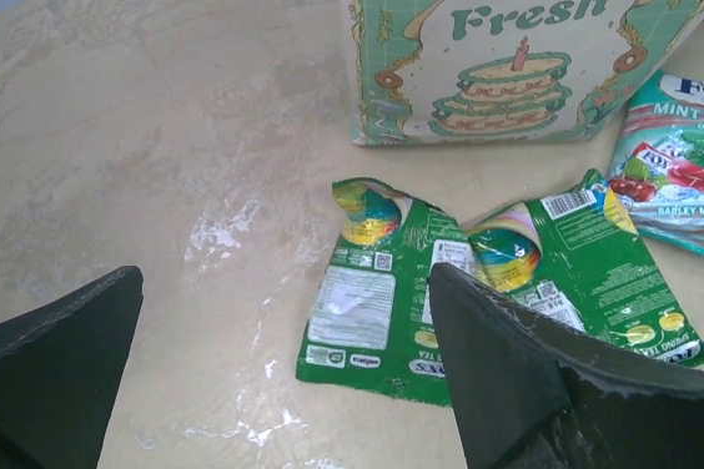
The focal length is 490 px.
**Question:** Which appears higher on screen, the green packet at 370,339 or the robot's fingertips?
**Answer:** the robot's fingertips

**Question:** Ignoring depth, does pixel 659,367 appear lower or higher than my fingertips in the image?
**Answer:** lower

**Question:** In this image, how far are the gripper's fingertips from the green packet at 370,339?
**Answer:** 228 mm

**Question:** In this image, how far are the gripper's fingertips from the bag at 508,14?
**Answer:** 199 mm

